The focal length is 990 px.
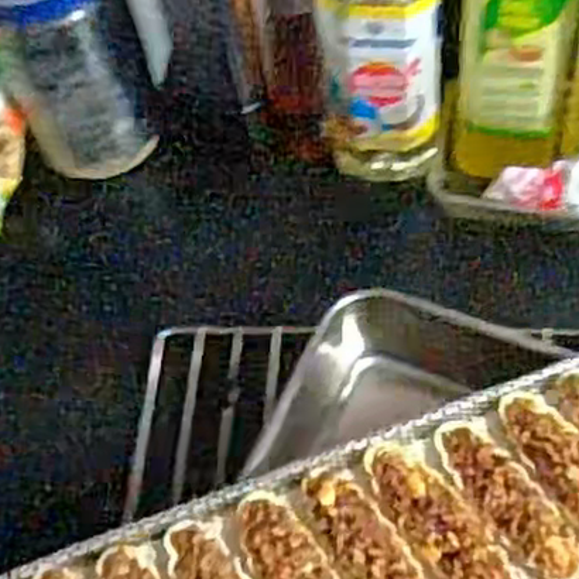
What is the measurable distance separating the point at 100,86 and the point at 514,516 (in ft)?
1.321

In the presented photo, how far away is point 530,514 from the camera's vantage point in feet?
1.509

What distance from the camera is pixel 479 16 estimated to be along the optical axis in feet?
1.954

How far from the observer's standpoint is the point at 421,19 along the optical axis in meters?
0.595

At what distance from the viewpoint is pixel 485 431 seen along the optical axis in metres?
0.504

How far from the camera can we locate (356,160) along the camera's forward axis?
0.707 m

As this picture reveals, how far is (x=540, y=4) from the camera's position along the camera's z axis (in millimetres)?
572

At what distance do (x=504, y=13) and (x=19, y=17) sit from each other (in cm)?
29.3

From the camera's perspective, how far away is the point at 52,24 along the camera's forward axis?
63.2 cm

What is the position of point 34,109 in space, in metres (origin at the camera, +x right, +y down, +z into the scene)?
(-0.172, -0.122, 0.706)

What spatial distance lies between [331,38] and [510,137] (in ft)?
0.511

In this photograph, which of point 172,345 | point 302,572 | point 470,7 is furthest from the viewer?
point 172,345

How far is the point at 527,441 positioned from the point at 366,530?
0.094m

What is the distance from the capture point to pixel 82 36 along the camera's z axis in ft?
2.132

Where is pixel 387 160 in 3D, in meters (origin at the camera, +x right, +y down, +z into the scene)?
(0.072, -0.094, 0.721)

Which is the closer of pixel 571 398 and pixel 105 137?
pixel 571 398

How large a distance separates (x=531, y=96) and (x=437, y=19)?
8.3 cm

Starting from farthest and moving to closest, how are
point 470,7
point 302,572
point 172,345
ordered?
point 172,345, point 470,7, point 302,572

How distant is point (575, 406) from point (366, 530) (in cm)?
12.7

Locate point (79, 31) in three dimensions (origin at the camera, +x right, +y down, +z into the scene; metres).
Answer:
(-0.130, -0.162, 0.648)

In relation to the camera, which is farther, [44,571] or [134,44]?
[134,44]

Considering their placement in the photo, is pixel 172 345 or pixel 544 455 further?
pixel 172 345

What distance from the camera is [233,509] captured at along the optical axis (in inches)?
19.68
